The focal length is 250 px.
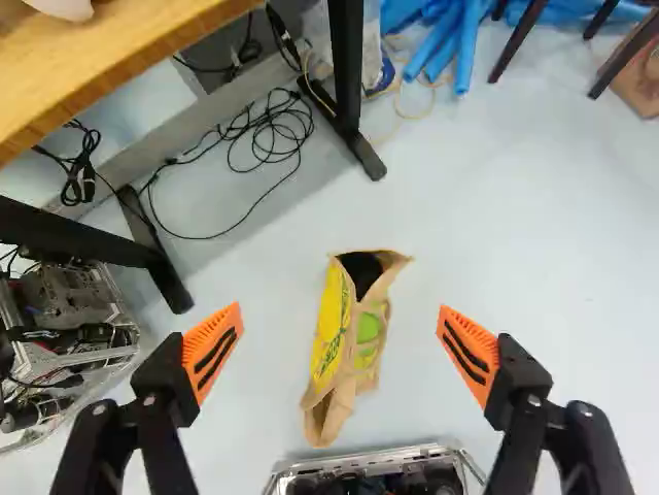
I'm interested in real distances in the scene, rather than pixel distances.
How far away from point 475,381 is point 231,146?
3.858ft

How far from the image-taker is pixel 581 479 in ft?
0.227

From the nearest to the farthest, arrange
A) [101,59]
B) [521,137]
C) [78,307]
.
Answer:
1. [101,59]
2. [78,307]
3. [521,137]

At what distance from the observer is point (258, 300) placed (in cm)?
88.5

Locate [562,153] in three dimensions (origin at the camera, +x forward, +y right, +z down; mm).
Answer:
(945, 867, -403)

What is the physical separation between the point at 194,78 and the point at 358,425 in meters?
1.309

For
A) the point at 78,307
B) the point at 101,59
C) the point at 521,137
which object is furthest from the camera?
the point at 521,137

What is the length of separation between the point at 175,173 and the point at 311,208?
60.5 centimetres

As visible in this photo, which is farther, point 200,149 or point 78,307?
point 200,149

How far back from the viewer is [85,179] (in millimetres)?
501

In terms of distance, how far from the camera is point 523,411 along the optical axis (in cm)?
8.4

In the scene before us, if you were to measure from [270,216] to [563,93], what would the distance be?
1.311 meters

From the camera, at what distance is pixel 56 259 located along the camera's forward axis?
737 mm

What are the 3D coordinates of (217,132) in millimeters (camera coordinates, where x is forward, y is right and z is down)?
(1054, -521, -534)

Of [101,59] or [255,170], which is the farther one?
[255,170]

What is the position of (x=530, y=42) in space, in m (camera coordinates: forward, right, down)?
(1.067, 0.852, -0.953)

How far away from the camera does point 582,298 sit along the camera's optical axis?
82.6cm

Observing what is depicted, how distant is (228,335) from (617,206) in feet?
4.395

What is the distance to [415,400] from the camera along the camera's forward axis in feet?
2.590

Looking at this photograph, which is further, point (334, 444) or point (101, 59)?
point (334, 444)

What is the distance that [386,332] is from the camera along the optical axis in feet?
2.628

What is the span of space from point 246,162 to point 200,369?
1.049m

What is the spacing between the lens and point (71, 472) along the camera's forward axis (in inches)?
2.50
